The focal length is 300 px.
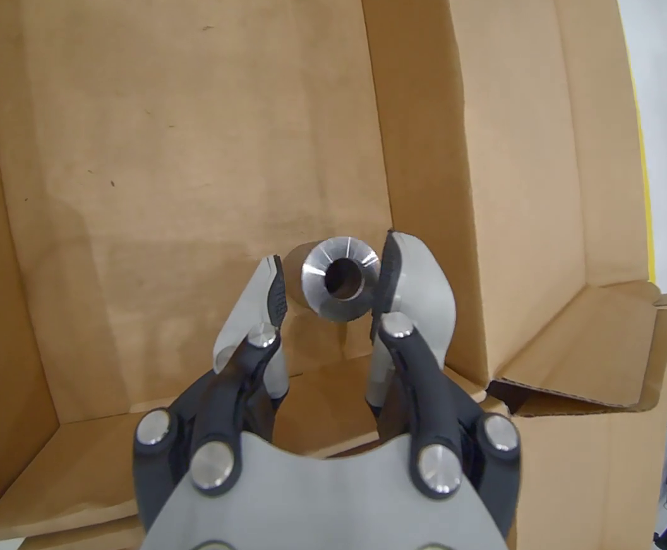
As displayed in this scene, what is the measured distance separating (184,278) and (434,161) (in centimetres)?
14.6

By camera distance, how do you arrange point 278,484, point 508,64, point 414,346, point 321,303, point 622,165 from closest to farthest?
point 278,484 → point 414,346 → point 321,303 → point 508,64 → point 622,165

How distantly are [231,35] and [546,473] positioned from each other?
0.319 metres

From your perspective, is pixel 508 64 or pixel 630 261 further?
pixel 630 261

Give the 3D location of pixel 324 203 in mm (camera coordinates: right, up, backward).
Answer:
(-8, 43, -180)

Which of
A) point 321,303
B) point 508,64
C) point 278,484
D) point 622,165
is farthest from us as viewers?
point 622,165

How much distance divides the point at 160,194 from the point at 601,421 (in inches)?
15.97

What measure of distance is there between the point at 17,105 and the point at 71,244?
7.3cm

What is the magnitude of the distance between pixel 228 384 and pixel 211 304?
4.04 inches

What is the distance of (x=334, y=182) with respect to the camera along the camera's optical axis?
0.591 feet

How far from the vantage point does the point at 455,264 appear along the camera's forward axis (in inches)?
5.92

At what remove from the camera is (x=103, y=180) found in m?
0.148

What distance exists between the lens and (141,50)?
0.144 metres

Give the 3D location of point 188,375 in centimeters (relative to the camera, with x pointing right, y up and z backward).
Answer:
(-8.2, -5.6, -17.0)

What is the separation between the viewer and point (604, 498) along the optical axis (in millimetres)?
303

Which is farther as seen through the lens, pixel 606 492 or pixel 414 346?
pixel 606 492

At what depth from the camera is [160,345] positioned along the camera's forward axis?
164 millimetres

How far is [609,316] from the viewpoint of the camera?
205 mm

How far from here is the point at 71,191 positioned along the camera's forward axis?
0.144 metres

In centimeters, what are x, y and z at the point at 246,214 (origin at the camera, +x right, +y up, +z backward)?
(-5.1, 3.4, -16.9)

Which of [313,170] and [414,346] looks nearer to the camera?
[414,346]

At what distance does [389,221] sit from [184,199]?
4.72 inches

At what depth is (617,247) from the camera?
265mm
